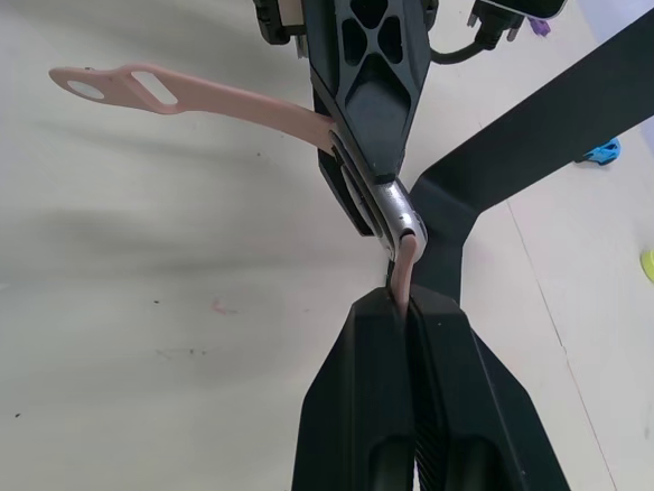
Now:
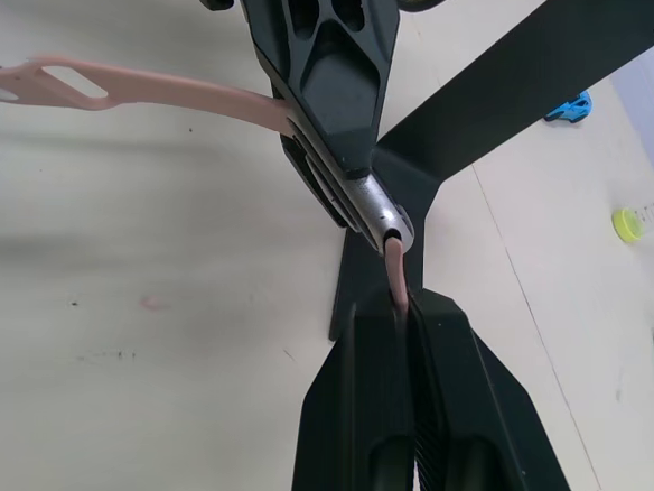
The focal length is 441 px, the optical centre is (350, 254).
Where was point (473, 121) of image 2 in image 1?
[512, 159]
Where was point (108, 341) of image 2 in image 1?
[183, 338]
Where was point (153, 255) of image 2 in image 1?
[224, 264]
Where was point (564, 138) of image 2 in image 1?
[595, 180]
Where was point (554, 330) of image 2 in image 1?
[583, 362]
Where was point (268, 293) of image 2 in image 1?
[320, 306]
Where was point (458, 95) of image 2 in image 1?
[500, 135]
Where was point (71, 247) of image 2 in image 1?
[156, 253]
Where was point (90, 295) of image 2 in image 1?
[170, 296]
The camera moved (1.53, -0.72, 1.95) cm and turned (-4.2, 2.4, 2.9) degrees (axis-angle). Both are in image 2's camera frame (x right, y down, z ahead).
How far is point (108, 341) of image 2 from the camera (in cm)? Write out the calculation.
Match in image 1: (183, 338)
Lens distortion: small
Without the rotation = (183, 338) rotated by (4.2, -2.4, -2.9) degrees = (167, 315)
Disparity in x = 167 - 108 = 59 px
Pixels from centre = 167 - 350 = -183 px
Depth = (focal length * move right - pixels from centre * move ahead) / disparity = (441 * 1.53 - (-183) * 1.95) / 59 = (674.73 - (-356.85)) / 59 = 1031.58 / 59 = 17.5 cm
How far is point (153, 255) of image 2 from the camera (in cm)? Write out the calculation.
Match in image 1: (224, 264)
Lens distortion: small
Without the rotation = (224, 264) rotated by (4.2, -2.4, -2.9) degrees = (204, 239)
Disparity in x = 204 - 153 = 51 px
Pixels from centre = 204 - 350 = -146 px
Depth = (focal length * move right - pixels from centre * move ahead) / disparity = (441 * 1.53 - (-146) * 1.95) / 51 = (674.73 - (-284.7)) / 51 = 959.43 / 51 = 18.8 cm
